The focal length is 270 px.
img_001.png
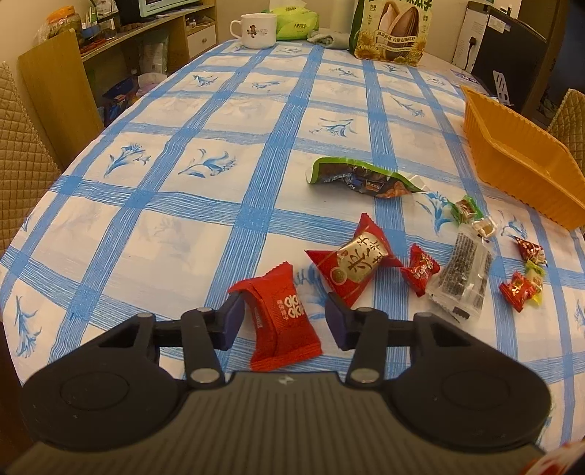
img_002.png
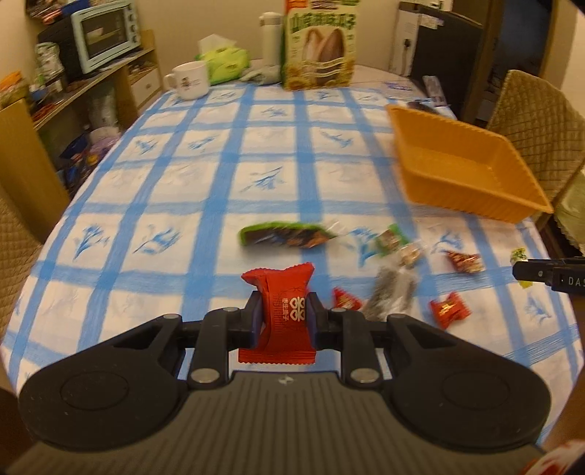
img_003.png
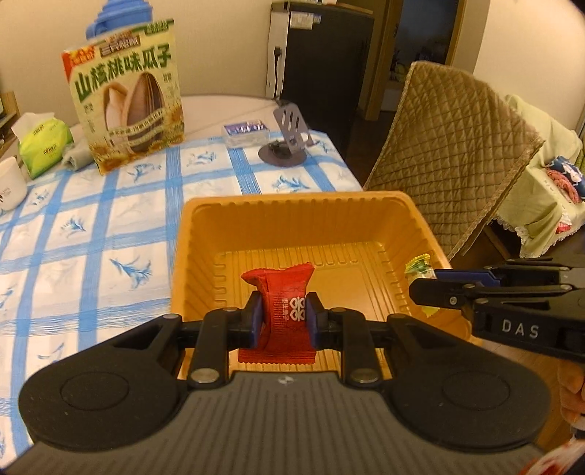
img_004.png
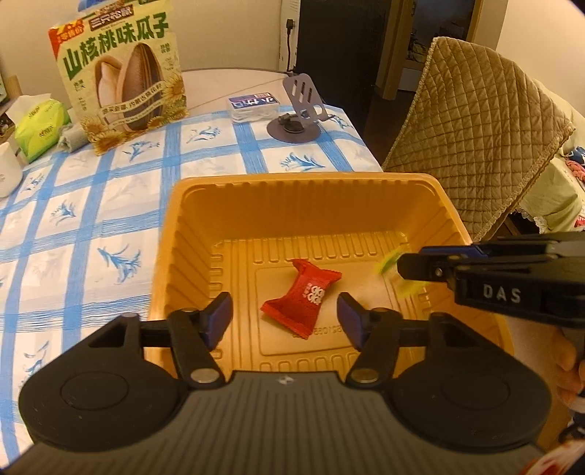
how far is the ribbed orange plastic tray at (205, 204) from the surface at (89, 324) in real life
About 6.9 in.
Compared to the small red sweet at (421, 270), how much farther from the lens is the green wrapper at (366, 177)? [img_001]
About 2.1 in.
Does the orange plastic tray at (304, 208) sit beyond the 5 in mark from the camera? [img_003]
Yep.
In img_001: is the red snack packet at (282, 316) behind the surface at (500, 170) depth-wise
Nope.
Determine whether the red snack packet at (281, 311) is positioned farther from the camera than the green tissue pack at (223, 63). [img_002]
Nope.
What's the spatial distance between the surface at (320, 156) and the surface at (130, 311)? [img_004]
About 12.5 in.
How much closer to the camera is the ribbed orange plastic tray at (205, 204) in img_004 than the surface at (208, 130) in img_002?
8.7 in.
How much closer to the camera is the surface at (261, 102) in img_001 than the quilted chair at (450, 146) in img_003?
9.7 in.
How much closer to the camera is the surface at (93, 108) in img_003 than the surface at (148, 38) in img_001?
23.3 in.
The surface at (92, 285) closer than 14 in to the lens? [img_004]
Yep.
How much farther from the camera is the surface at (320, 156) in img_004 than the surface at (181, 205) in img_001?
5.9 in.
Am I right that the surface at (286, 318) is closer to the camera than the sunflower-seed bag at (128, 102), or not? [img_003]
Yep.
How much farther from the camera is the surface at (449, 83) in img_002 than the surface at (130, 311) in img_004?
25.1 in.
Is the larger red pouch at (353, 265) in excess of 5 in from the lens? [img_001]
Yep.
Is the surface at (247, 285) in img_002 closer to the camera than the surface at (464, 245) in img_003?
Yep.
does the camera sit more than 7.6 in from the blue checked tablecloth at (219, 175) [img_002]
Yep.
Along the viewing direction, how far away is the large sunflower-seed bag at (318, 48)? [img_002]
About 20.9 in.
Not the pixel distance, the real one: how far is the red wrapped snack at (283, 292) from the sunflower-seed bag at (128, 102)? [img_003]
About 16.9 in.
